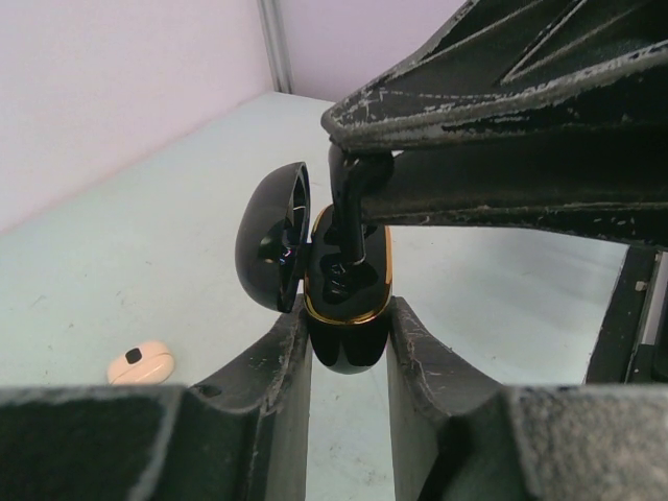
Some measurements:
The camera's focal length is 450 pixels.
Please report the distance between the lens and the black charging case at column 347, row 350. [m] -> roughly 0.115 m
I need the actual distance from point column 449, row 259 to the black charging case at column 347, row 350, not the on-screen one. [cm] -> roughly 39.0 cm
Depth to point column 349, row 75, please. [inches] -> roughly 33.3 in
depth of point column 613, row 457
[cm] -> roughly 3.0 cm
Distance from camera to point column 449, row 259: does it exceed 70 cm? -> no
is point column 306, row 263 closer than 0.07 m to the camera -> no
